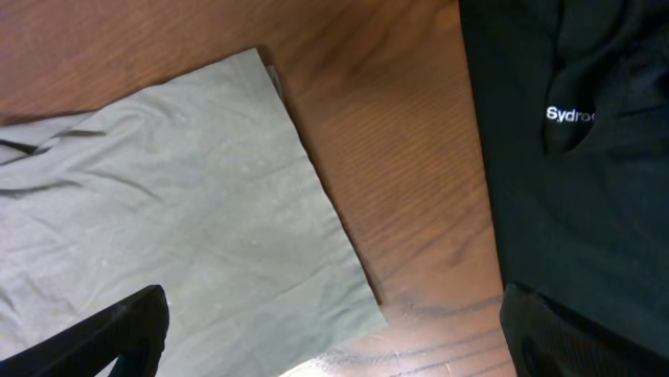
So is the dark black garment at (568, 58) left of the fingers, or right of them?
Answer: Should be right.
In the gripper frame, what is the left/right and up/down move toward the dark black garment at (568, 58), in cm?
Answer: Move the gripper 18.1 centimetres to the right and 5.4 centimetres up.
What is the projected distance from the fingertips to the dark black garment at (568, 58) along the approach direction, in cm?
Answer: The dark black garment at (568, 58): 20.6 centimetres.
